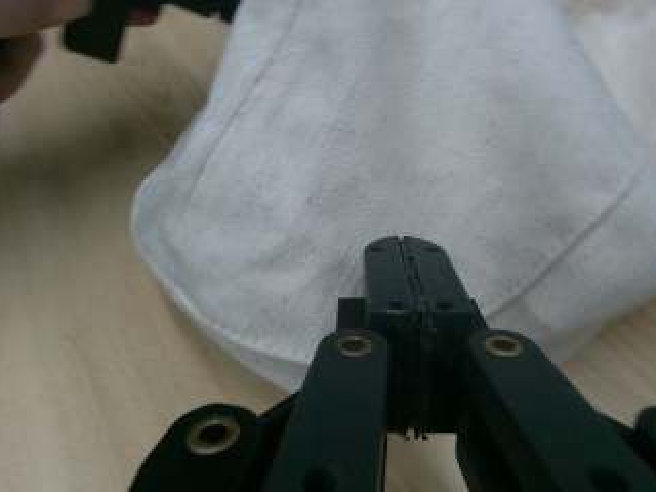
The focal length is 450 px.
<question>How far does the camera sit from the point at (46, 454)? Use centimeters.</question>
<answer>14.2 cm</answer>
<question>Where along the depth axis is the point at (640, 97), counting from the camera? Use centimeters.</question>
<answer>17.2 cm</answer>
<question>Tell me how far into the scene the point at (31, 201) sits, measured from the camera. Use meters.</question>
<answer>0.213 m</answer>
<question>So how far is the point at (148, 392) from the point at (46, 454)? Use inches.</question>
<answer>1.3 in</answer>
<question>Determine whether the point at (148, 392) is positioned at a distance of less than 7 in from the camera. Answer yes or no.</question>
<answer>Yes</answer>
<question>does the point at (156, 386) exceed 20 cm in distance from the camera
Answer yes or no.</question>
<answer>No</answer>
